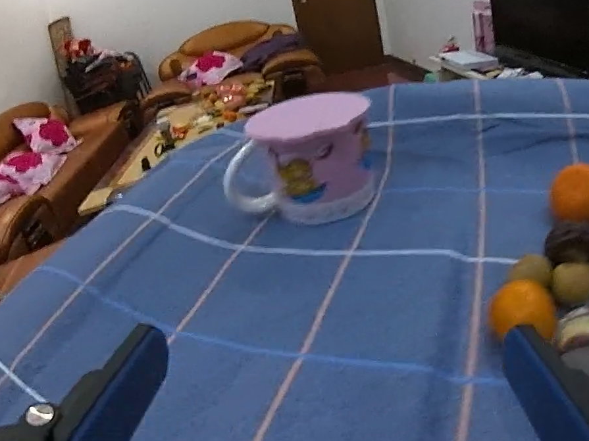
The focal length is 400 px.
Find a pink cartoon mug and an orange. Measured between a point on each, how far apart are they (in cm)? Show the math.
Pink cartoon mug: pixel (313, 139), depth: about 28.5 cm
Orange: pixel (522, 302), depth: about 17.7 cm
Difference in the image plane: about 14.3 cm
Depth difference = 28.5 - 17.7 = 10.8 cm
Distance = sqrt(difference in the image plane^2 + depth difference^2) = sqrt(14.3^2 + 10.8^2) = 17.9 cm
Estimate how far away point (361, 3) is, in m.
4.016
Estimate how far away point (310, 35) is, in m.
4.066
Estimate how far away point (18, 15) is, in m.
2.734
